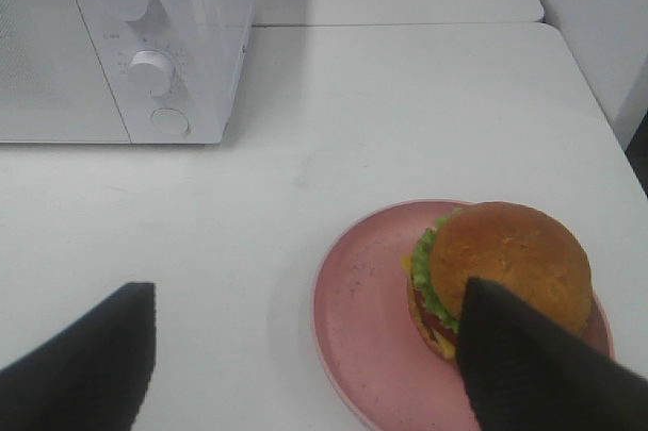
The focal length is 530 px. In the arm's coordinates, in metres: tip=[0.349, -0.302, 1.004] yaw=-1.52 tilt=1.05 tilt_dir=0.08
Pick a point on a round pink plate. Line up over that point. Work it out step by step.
Round pink plate: pixel (367, 319)
Going straight down, the gripper lands: below the image
Gap right in the image ≈ 0.041 m
Gap up in the image ≈ 0.124 m
Image right, in the arm's axes = (cos(yaw), sin(yaw)) = (cos(-1.52), sin(-1.52)) = (0.051, -0.999)
Image up, in the arm's axes = (-sin(yaw), cos(yaw)) = (0.999, 0.051)
Move = gap right × image right + gap up × image up = 0.041 × (0.051, -0.999) + 0.124 × (0.999, 0.051) = (0.126, -0.035) m
Goal = tip + move = (0.349, -0.302) + (0.126, -0.035) = (0.475, -0.337) m
Length of the move = √(0.126² + (-0.035)²) = 0.131 m
Lined up before moving (within 0.02 m)? 0.131 ≥ 0.02, so no
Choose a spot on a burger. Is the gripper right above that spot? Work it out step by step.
Burger: pixel (504, 264)
Going straight down, the gripper lands: below the image
Gap right in the image ≈ 0.117 m
Gap up in the image ≈ 0.112 m
Image right, in the arm's axes = (cos(yaw), sin(yaw)) = (cos(-1.52), sin(-1.52)) = (0.051, -0.999)
Image up, in the arm's axes = (-sin(yaw), cos(yaw)) = (0.999, 0.051)
Move = gap right × image right + gap up × image up = 0.117 × (0.051, -0.999) + 0.112 × (0.999, 0.051) = (0.118, -0.111) m
Goal = tip + move = (0.349, -0.302) + (0.118, -0.111) = (0.467, -0.413) m
Length of the move = √(0.118² + (-0.111)²) = 0.162 m
Lined up (within 0.02 m)? 0.162 ≥ 0.02, so no
